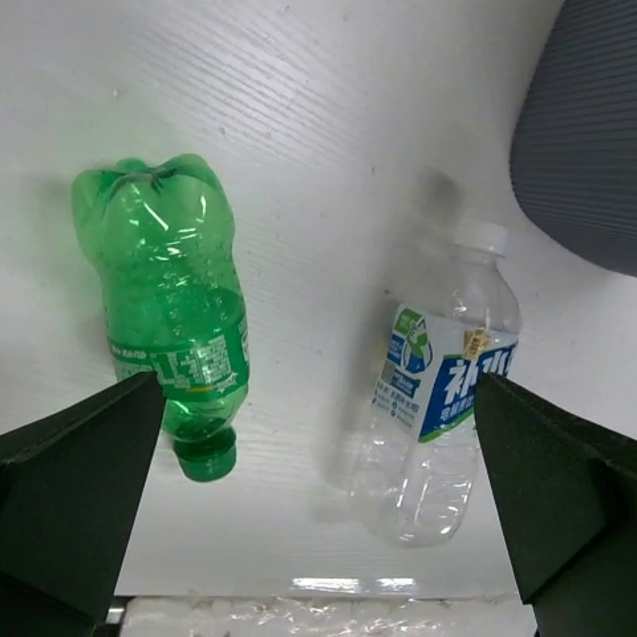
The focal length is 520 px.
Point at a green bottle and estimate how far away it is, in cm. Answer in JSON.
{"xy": [167, 312], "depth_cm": 20.8}
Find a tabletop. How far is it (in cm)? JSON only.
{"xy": [307, 120], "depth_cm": 27.1}
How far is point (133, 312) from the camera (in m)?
0.21
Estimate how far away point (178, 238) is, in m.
0.20
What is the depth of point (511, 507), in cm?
11.9
